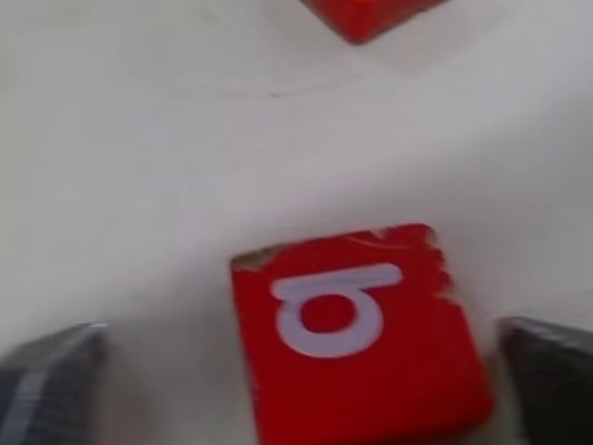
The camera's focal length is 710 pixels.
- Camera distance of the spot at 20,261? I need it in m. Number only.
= 0.106
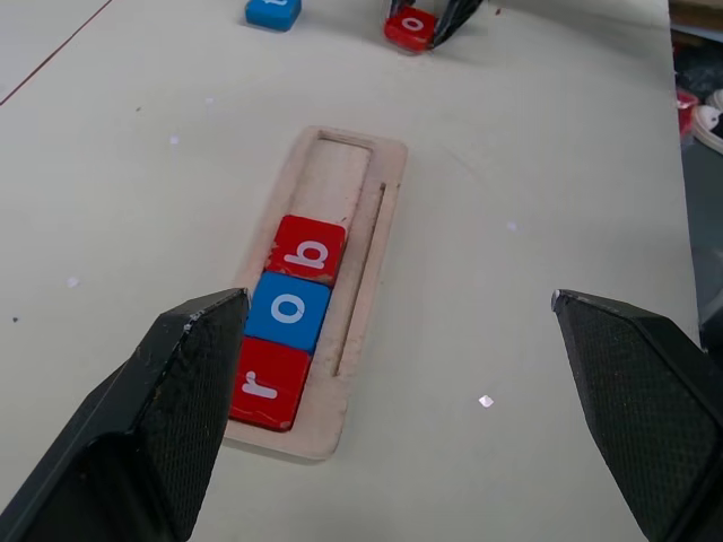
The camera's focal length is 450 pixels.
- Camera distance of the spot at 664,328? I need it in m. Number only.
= 0.074
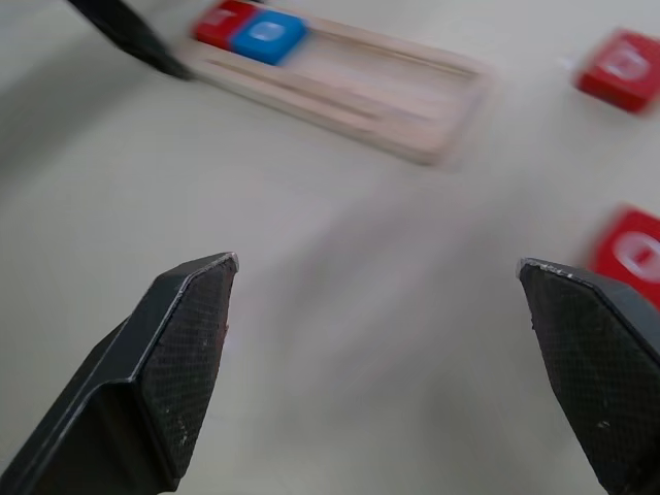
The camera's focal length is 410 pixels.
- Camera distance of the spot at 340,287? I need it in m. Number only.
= 0.149
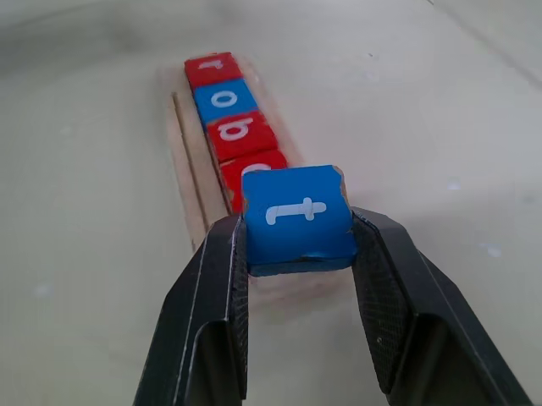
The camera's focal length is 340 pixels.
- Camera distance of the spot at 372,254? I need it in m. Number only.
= 0.077
